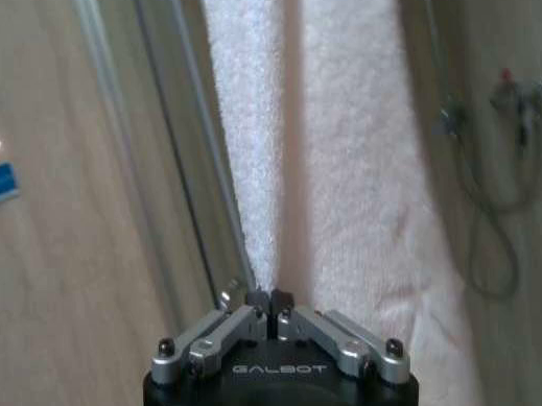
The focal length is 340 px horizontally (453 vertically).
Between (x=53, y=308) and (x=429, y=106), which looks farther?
(x=429, y=106)

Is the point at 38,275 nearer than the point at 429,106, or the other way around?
the point at 38,275

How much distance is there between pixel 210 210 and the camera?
54.3 centimetres

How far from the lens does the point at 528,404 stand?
3.191 feet

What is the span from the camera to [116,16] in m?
0.80

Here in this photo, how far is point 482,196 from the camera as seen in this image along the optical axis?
990 millimetres

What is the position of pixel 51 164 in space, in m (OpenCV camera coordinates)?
(-0.515, -0.068, 0.765)

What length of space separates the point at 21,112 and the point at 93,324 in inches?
15.94

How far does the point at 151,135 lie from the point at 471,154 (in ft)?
2.91

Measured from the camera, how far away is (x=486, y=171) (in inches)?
38.22

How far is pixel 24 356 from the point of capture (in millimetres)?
729

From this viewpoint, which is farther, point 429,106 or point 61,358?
point 429,106

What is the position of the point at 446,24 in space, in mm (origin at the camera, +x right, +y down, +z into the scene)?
(483, -370, 951)

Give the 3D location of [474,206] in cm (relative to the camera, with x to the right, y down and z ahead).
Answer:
(58.3, 0.6, 100.6)

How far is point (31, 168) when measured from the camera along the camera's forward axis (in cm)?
74.5

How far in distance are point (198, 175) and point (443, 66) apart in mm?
792

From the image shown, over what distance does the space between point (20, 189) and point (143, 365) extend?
42.8cm

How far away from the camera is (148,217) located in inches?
33.04

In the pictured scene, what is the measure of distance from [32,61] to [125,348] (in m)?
0.56

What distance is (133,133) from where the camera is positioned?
2.676 ft

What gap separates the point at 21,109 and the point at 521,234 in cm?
125.7
